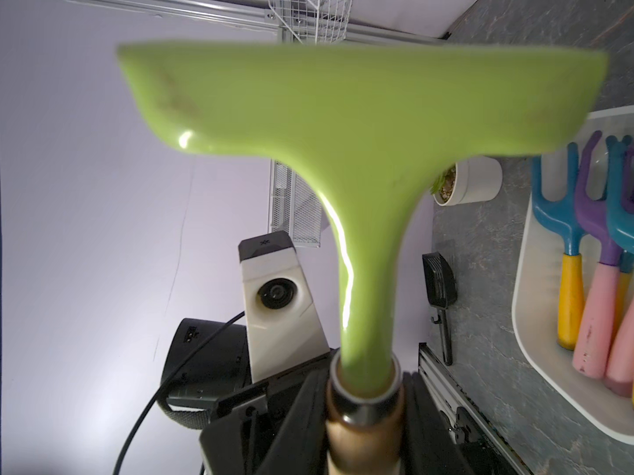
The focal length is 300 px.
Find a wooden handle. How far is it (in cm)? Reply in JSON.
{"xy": [570, 300], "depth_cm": 31.4}
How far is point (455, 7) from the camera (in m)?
0.603
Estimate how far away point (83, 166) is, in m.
0.632
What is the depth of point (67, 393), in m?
0.650
